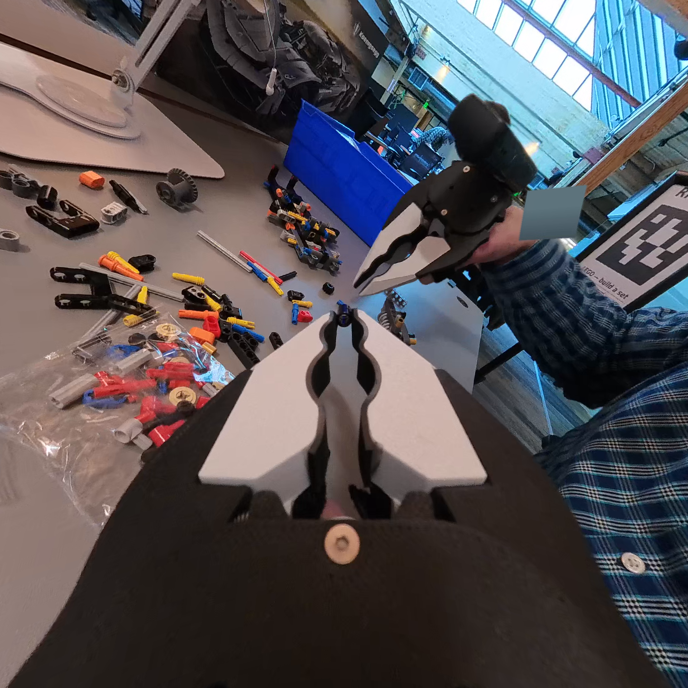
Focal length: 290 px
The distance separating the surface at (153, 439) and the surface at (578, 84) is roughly 762.4 cm.
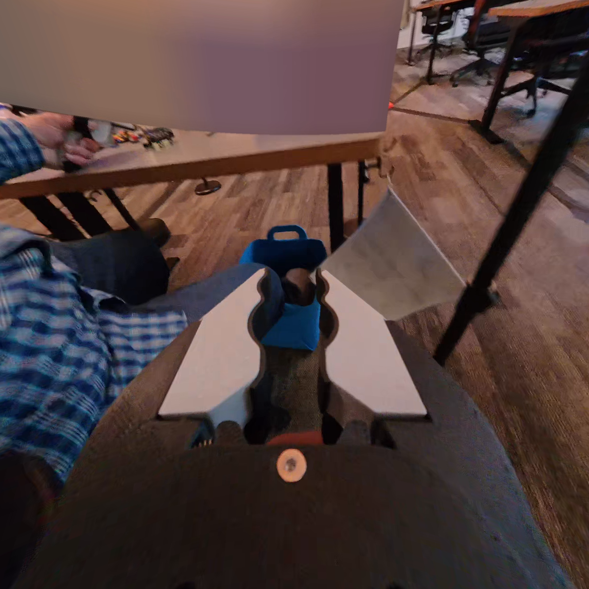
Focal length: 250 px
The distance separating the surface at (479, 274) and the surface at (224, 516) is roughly 41.4 cm.
